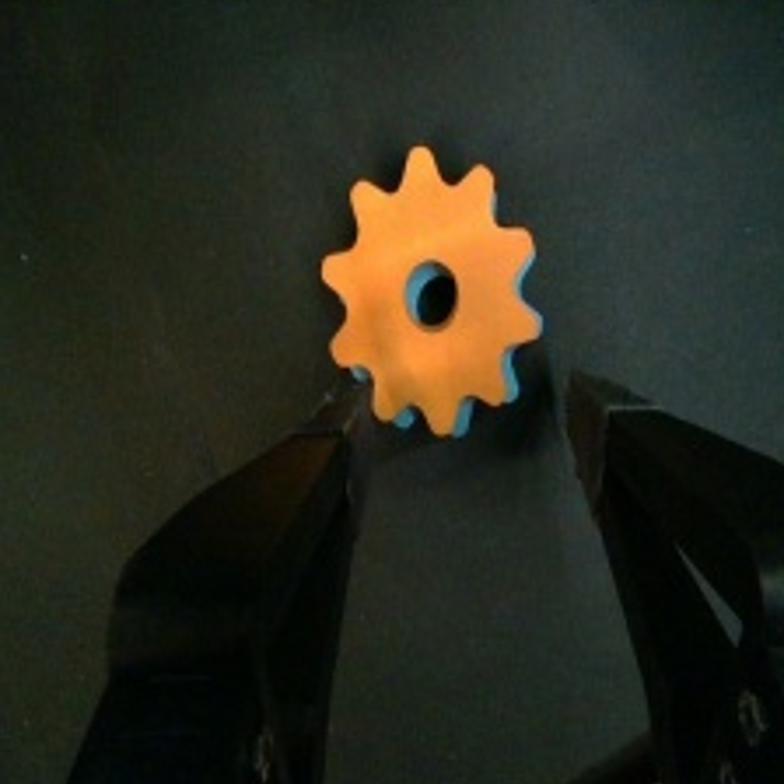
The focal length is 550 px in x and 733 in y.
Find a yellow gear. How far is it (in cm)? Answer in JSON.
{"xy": [414, 239], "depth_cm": 13.3}
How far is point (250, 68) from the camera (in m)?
0.144
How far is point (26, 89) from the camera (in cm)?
14.2
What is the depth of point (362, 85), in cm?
14.6
